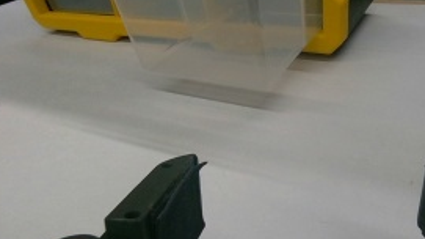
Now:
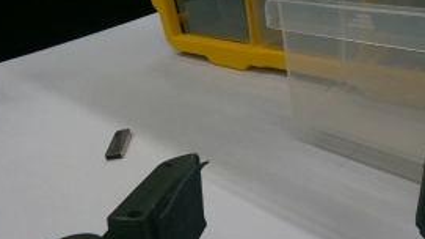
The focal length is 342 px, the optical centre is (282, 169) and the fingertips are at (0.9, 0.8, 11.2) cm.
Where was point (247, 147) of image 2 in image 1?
[109, 99]
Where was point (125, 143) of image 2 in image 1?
out of view
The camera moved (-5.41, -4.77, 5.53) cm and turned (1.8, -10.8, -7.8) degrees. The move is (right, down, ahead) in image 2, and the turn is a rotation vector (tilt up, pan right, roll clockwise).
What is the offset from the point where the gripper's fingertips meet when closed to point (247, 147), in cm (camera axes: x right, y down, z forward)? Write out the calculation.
In image 1: (109, 99)
Lens distortion: small
Corrected for the turn = (109, 99) rotated by (-1.8, 10.8, 7.8) degrees = (194, 98)
Parallax in x = 194 − 247 = -53 px
Pixels from centre = 194 − 282 = -88 px
Depth = (focal length × move right − pixels from centre × move ahead) / parallax = (342 × (-5.41) − (-88) × 5.53) / (-53) = (-1850.22 − (-486.64)) / (-53) = -1363.58 / (-53) = 25.7 cm
Right of the camera = (x − centre x) × depth / focal length = (247 − 282) × 25.7 / 342 = -2.6 cm
Down from the camera = (y − centre y) × depth / focal length = (147 − 169) × 25.7 / 342 = -1.7 cm
Offset = (right, down, depth) − fingertips = (-2.6, -1.7, 25.7) − (0.9, 0.8, 11.2) = (-3.5, -2.5, 14.5) cm
Is that point where the fingertips would close? no
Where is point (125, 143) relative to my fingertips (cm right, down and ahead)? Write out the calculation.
In image 1: out of view, so can't triangulate
Estimated depth ≈ 25.9 cm
Right of the camera = (x − centre x) × depth / focal length = (125 − 282) × 25.9 / 342 = -11.9 cm
Down from the camera = (y − centre y) × depth / focal length = (143 − 169) × 25.9 / 342 = -2.0 cm
Offset = (right, down, depth) − fingertips = (-11.9, -2.0, 25.9) − (0.9, 0.8, 11.2) = (-12.8, -2.8, 14.7) cm
Is that point where the fingertips would close? no
